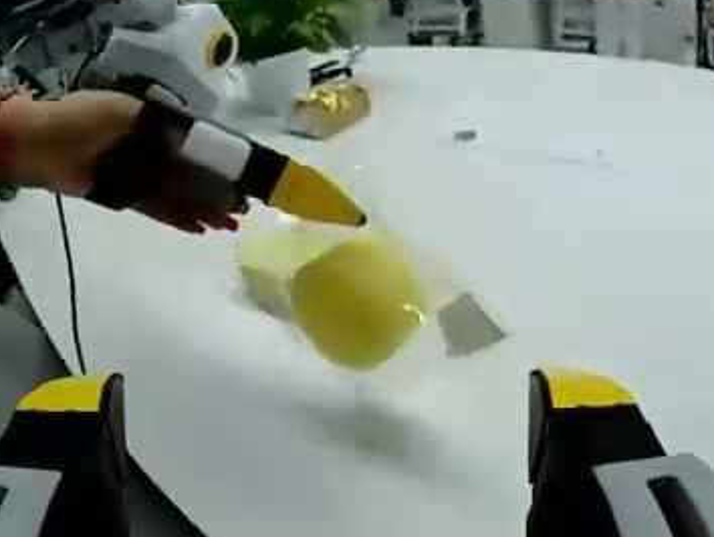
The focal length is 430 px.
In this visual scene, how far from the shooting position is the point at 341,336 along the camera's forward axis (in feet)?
0.759

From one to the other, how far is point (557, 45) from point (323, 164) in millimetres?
2931

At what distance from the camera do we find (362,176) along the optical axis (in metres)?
0.583

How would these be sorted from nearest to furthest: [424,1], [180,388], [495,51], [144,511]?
1. [144,511]
2. [180,388]
3. [495,51]
4. [424,1]

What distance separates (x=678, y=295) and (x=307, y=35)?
29.83 inches

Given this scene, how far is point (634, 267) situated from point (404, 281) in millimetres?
274

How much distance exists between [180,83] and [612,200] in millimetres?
458

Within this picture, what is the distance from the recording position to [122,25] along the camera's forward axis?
197 millimetres

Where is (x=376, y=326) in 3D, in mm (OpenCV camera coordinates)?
(10, 30, 224)

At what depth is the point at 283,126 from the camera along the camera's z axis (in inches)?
31.74

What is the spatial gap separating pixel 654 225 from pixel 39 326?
75.2 centimetres

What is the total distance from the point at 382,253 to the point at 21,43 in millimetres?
5907

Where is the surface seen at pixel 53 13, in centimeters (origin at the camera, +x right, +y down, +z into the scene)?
(-384.3, -305.0, 362.0)

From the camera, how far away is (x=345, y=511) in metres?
0.246

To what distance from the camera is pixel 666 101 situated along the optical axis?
60.0cm

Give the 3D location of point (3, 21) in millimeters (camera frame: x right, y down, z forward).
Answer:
(-4374, -2817, 3192)

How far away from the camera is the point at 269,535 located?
0.775 ft

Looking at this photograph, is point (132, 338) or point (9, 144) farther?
point (132, 338)

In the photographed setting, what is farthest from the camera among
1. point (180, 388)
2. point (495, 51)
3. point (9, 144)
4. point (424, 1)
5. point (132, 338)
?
point (424, 1)

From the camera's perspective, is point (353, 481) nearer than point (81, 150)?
No

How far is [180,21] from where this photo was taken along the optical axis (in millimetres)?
200

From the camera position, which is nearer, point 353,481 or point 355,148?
point 353,481

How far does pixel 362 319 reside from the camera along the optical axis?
0.224 m
